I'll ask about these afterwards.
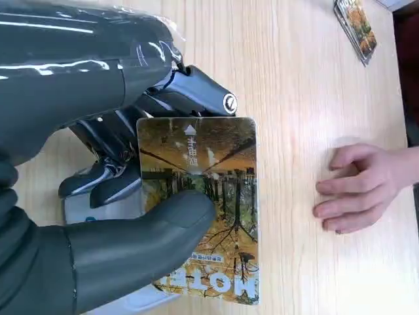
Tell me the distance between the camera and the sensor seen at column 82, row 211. ~148 mm
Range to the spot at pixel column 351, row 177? ~277 mm
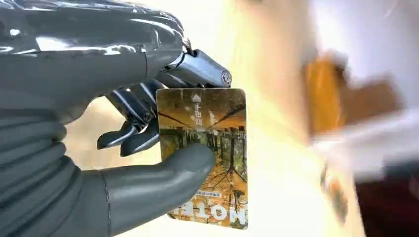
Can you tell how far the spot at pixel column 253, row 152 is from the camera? ~278 mm
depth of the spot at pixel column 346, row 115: ~395 mm
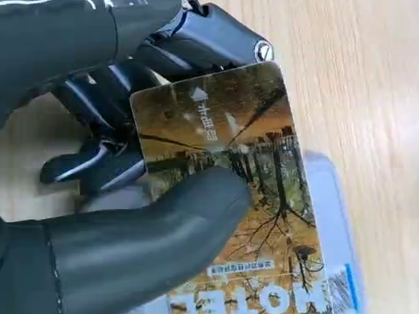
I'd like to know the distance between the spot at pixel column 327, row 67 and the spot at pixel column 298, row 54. ~21 mm
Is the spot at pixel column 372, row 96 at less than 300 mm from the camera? yep
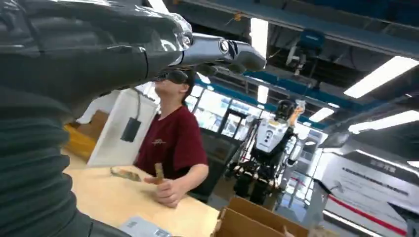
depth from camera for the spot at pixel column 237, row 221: ~312 mm
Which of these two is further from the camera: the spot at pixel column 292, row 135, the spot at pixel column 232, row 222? the spot at pixel column 292, row 135
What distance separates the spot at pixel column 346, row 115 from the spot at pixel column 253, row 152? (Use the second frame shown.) ~237 mm
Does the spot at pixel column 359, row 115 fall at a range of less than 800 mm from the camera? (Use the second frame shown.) yep
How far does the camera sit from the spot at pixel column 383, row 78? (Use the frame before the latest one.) ~220 mm
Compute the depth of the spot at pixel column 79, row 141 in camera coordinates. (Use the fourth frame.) ~624 mm
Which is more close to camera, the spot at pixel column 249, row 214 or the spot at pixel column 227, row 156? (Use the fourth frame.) the spot at pixel column 249, row 214
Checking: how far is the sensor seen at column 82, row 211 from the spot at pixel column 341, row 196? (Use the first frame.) ~243 mm
